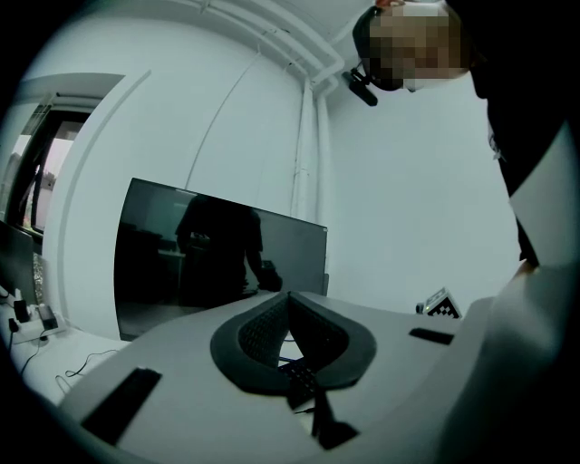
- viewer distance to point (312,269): 47.1 centimetres
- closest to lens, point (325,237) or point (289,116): point (325,237)
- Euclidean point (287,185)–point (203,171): 43.5 centimetres
